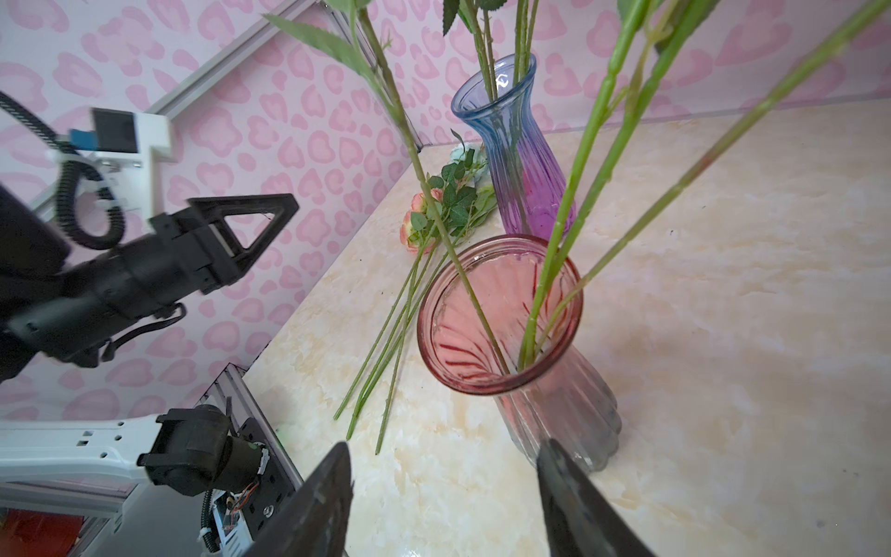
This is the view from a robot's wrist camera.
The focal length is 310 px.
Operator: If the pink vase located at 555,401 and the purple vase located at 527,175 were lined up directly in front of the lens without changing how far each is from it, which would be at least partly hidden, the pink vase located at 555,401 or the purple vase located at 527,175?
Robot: the purple vase
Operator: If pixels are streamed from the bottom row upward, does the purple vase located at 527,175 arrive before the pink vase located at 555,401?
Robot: no
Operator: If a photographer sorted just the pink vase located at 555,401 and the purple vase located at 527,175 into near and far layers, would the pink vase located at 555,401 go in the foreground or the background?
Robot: the foreground
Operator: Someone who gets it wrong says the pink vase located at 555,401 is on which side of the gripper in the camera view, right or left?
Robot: left
